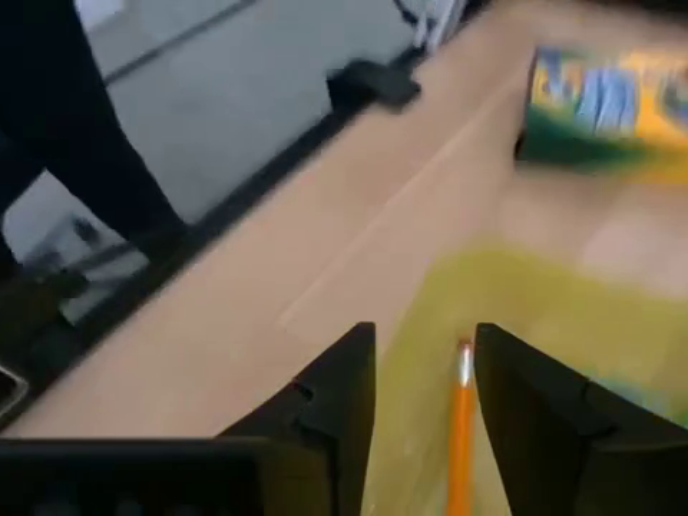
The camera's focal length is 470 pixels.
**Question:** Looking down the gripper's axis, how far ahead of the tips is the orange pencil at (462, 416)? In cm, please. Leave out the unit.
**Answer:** 4.1

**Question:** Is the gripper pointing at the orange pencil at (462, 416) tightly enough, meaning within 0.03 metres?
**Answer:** No

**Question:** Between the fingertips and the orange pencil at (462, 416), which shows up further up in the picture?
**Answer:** The fingertips

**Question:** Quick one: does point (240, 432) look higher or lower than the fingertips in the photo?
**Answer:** Lower

